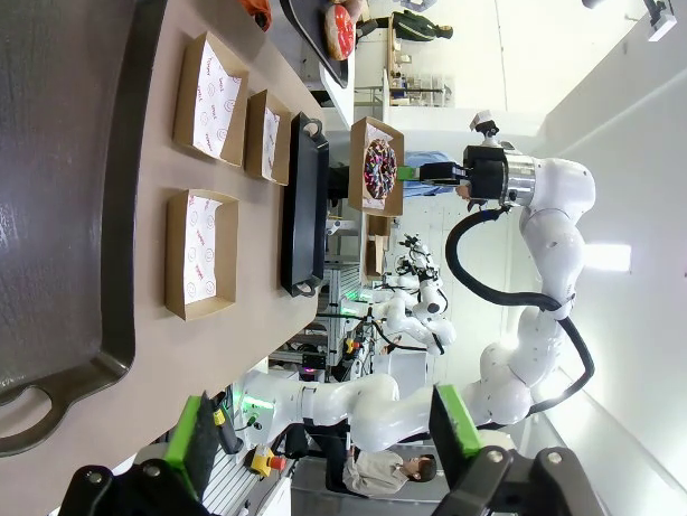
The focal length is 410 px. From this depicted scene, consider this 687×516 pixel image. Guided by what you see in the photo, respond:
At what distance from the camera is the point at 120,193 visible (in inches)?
12.49

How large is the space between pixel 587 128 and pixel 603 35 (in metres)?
1.862

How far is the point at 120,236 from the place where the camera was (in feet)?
1.045

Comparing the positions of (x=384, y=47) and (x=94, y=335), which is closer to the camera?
(x=94, y=335)

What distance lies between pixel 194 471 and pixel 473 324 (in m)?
4.939

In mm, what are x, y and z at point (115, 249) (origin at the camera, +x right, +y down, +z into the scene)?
(-199, -9, 318)

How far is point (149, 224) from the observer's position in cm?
39.3

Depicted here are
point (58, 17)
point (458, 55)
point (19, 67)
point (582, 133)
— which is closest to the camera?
point (19, 67)

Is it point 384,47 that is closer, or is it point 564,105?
point 564,105

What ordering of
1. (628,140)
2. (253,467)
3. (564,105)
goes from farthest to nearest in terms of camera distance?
(564,105)
(628,140)
(253,467)

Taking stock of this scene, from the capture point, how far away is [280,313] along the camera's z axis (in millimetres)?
851

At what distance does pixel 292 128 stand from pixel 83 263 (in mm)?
618

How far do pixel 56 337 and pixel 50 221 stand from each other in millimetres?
92

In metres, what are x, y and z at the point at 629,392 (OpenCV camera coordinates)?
(1.988, 0.915, 2.212)

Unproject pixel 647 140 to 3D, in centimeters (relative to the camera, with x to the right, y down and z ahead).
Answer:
(215.9, -84.0, 222.5)

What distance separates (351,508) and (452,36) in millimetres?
5620

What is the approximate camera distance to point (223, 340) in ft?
1.914

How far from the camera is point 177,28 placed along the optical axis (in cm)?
39.9

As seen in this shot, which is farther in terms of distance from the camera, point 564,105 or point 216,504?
point 564,105

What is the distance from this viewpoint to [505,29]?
421.4 centimetres

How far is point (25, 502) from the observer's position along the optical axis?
19.8 centimetres

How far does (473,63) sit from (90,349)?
16.663 feet

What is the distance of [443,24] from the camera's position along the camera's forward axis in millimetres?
4485
